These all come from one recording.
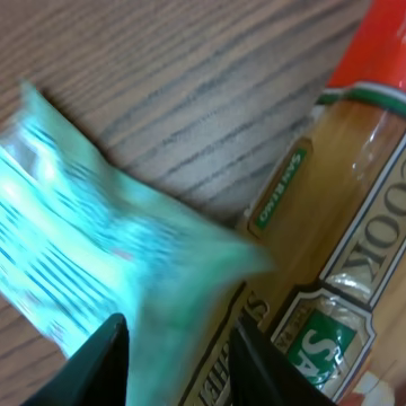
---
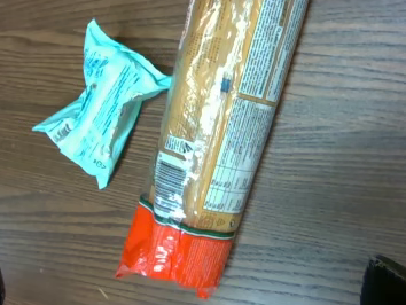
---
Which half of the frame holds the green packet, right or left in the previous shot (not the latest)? left
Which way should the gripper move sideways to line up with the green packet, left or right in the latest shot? left
